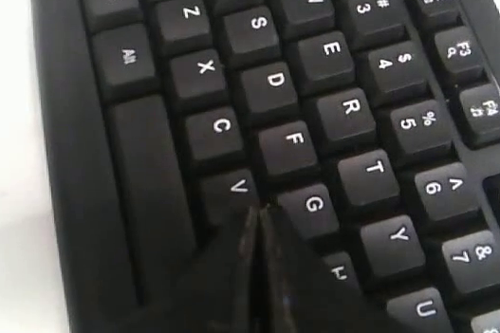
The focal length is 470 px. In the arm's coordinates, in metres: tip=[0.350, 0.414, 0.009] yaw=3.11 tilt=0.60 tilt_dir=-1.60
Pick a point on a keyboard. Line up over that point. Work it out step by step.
Keyboard: at (329, 72)
Spot straight below the gripper: (257, 264)
Gap right in the picture ≈ 0.020 m
Gap up in the picture ≈ 0.054 m
Picture right, in the arm's axes = (cos(yaw), sin(yaw)) = (cos(3.11), sin(3.11)) = (-1.000, 0.032)
Picture up, in the arm's axes = (-sin(yaw), cos(yaw)) = (-0.032, -1.000)
Move = gap right × picture right + gap up × picture up = 0.020 × (-1.000, 0.032) + 0.054 × (-0.032, -1.000) = (-0.022, -0.053) m
New position = tip + move = (0.350, 0.414) + (-0.022, -0.053) = (0.328, 0.361) m
Distance to move = √((-0.022)² + (-0.053)²) = 0.057 m
Lined up before the move (within 0.02 m)? 0.057 ≥ 0.02, so no
